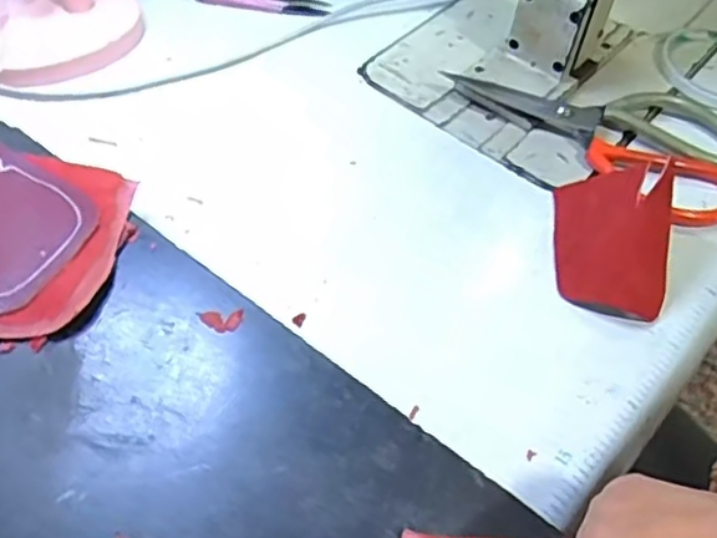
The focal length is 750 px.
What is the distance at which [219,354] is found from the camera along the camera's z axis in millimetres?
354

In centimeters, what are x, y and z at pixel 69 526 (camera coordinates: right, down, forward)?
(-11.5, 10.2, 30.1)

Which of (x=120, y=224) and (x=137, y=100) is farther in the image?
(x=137, y=100)

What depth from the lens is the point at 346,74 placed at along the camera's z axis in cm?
53.9

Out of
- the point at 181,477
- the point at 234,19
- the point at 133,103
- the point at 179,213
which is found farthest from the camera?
the point at 234,19

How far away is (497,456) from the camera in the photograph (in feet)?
1.187

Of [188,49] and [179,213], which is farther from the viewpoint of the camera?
[188,49]

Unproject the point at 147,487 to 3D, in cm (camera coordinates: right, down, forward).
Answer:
(-8.8, 9.1, 31.4)

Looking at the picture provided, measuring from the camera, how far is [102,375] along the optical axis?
34.5cm

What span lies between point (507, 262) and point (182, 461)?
215mm

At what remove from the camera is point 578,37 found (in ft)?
1.668

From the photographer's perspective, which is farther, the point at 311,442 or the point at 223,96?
the point at 223,96

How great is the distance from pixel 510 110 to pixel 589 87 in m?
0.074

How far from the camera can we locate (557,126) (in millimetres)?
500

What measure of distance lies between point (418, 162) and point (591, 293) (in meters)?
0.140

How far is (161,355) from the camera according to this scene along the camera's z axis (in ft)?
1.157

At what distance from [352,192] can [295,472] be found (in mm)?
197

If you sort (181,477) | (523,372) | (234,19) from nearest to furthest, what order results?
(181,477), (523,372), (234,19)

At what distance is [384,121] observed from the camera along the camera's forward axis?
0.507 meters

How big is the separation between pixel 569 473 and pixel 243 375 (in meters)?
0.162

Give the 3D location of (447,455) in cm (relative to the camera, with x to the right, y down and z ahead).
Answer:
(3.9, 8.2, 33.2)

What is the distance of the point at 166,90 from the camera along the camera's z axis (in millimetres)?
513

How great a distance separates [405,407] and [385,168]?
0.545ft
